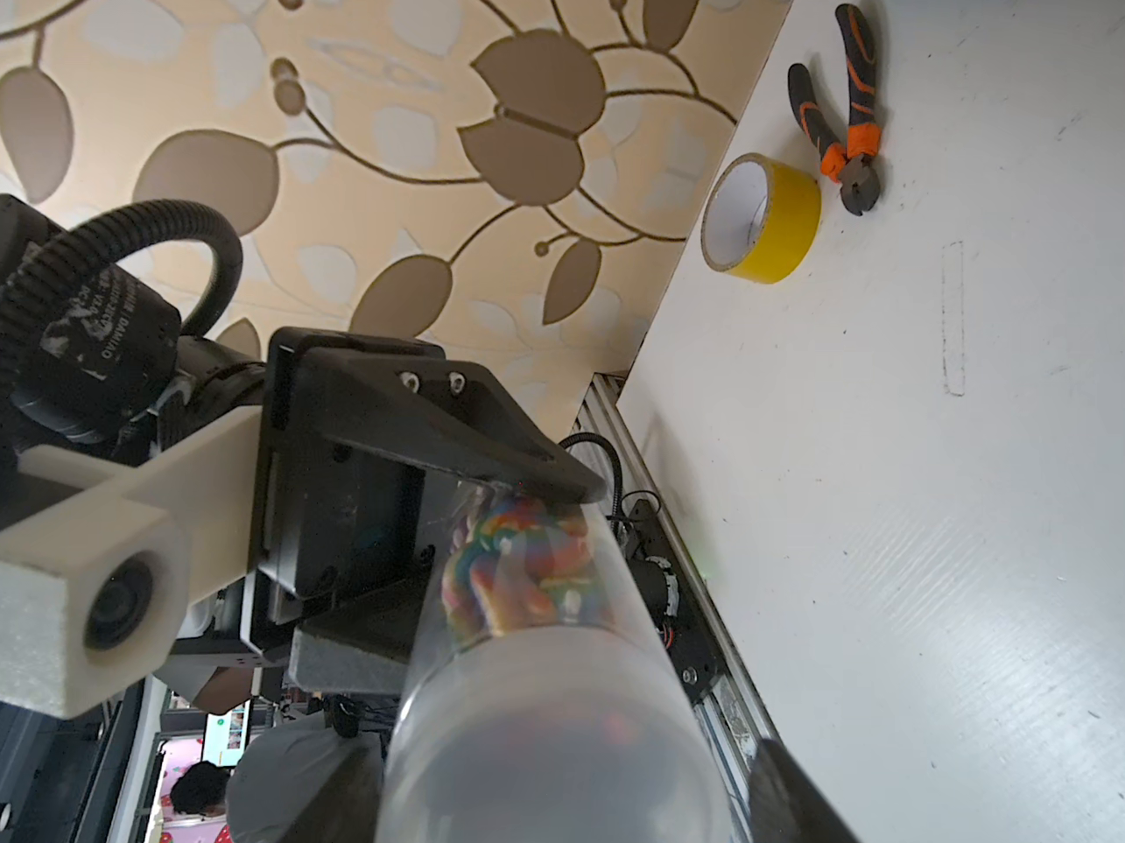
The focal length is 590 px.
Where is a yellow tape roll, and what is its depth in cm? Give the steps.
Pixel: (759, 225)
Edges: (707, 202), (813, 237)
Apparent span = sqrt((813 - 707)^2 + (237 - 202)^2) = 112 px
Actual span: about 9.6 cm
Distance = focal length * actual span / apparent span = 590 * 9.6 / 112 = 50.6 cm
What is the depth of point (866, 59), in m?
0.41
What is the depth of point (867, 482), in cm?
39.6
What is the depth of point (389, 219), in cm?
62.5
